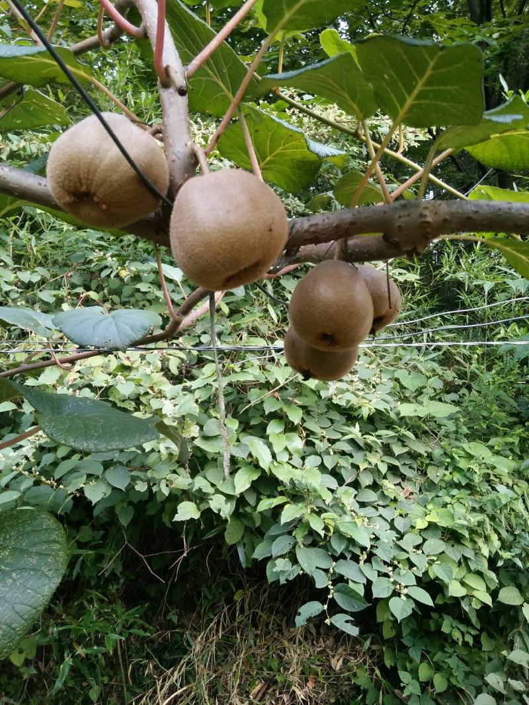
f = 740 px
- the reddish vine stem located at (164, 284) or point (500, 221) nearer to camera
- point (500, 221)
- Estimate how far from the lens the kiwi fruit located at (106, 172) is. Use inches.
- 13.1 inches from the camera.
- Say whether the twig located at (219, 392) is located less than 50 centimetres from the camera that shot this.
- Yes
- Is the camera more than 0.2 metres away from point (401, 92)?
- Yes
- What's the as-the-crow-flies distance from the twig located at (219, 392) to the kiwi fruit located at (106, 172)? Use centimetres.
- Close to 12.2 centimetres.
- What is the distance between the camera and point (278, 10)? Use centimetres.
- Depth: 39.5 centimetres.
